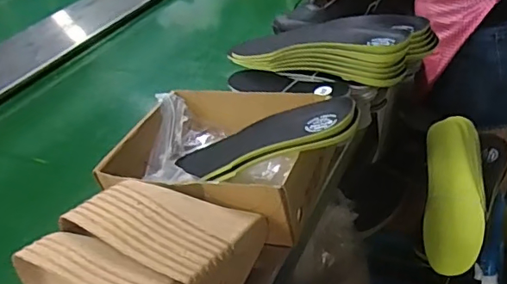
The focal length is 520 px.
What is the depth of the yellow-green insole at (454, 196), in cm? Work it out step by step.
Opposite edges: (454, 116), (454, 276)
True span ≈ 29.3 cm
Span in the image = 276 - 116 = 160 px
Depth = focal length * true span / span in the image = 520 * 29.3 / 160 = 95.2 cm
